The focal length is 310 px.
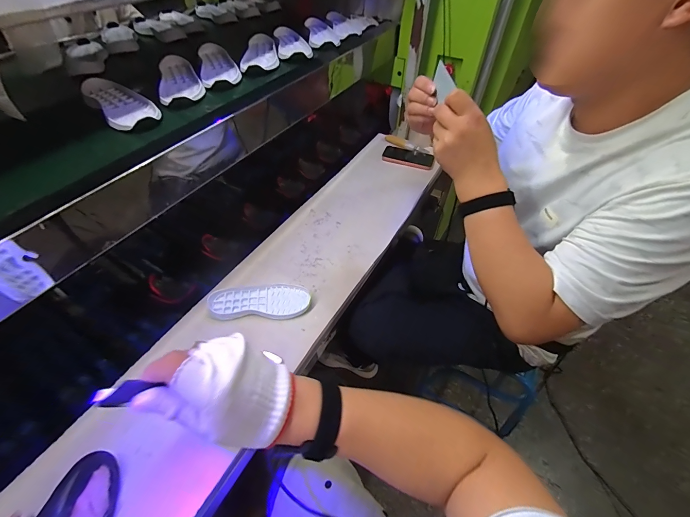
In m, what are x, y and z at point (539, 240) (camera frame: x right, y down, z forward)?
(0.334, -0.030, 0.531)

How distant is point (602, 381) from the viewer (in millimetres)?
1218

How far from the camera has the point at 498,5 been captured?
80.2 centimetres

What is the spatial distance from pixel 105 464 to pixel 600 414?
5.039 feet

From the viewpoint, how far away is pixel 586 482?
3.450 feet

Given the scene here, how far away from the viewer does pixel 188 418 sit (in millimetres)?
259

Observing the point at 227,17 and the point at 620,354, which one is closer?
the point at 227,17

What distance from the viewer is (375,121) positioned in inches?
44.97

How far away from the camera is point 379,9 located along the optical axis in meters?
0.945

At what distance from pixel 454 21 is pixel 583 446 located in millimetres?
1435

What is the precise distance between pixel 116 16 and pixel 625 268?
1.634m

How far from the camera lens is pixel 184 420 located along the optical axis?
25.9 centimetres

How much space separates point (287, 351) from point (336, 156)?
66.1cm

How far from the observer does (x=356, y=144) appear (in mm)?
1048

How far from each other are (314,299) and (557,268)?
0.432 metres

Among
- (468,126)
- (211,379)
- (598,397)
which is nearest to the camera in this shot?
(211,379)

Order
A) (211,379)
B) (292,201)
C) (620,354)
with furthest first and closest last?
(620,354) > (292,201) > (211,379)

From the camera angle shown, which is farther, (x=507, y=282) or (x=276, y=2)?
(x=276, y=2)

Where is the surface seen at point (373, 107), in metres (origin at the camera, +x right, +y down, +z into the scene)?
(0.115, -0.608, 1.248)

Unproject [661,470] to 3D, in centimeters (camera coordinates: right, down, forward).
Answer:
(105.8, 70.7, 103.6)

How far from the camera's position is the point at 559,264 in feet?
1.387

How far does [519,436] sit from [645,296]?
99.8cm

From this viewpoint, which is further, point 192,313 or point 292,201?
point 292,201
